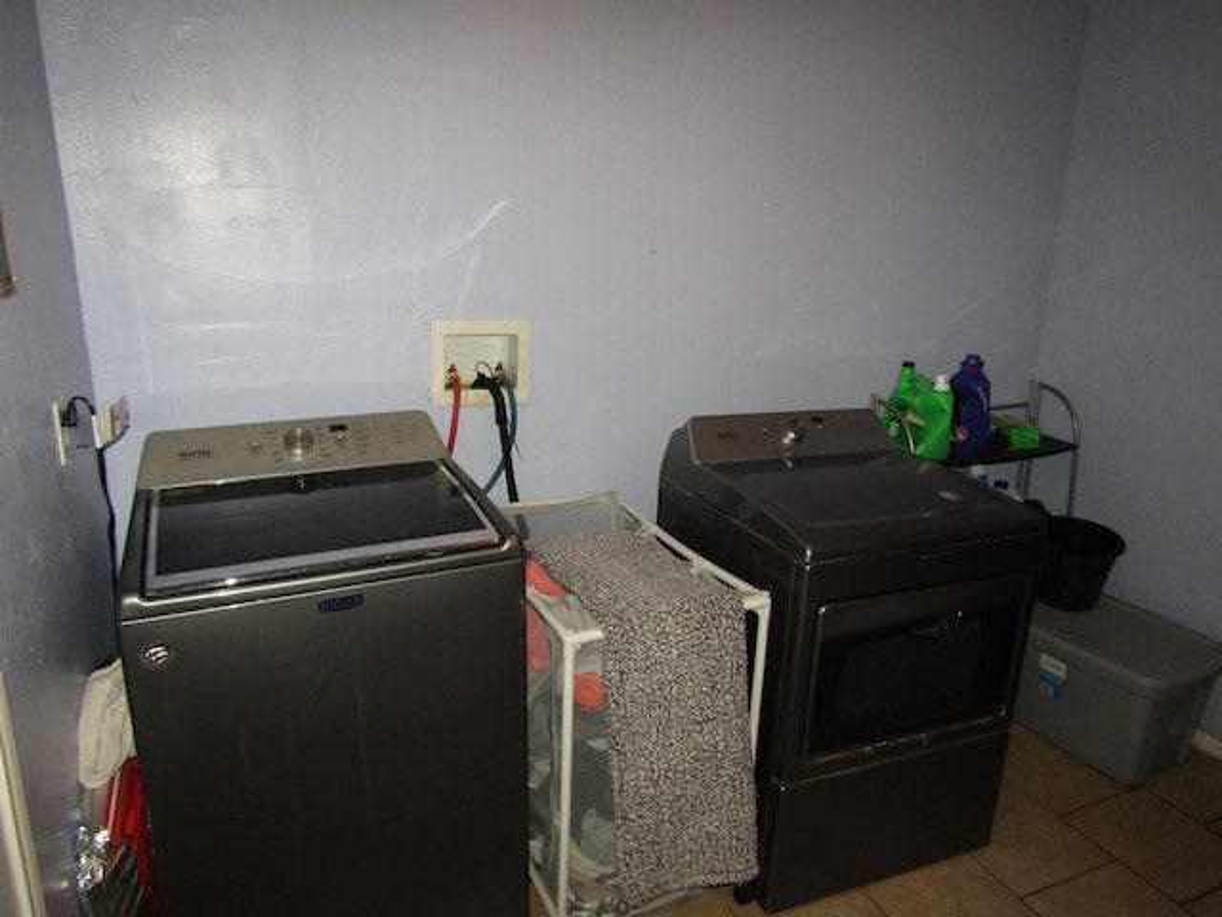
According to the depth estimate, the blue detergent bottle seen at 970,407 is 2.92 m from the camera.
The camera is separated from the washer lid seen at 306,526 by 1.90 m.
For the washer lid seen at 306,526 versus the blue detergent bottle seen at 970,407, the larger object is the washer lid.
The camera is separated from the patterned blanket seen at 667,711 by 2.06 m.
